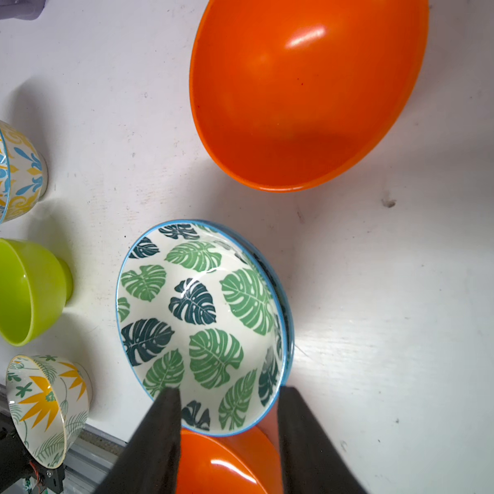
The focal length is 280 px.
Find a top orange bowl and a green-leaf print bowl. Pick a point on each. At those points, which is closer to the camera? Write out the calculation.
Top orange bowl: pixel (304, 71), depth ≈ 17.1 cm
Green-leaf print bowl: pixel (203, 318), depth ≈ 20.7 cm
Compare the depths: 17.1 < 20.7
Closer to the camera: top orange bowl
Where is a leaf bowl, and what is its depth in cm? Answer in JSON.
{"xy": [52, 429], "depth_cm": 33.2}
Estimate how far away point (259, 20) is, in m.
0.15
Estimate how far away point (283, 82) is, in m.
0.17
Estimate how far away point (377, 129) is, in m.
0.12
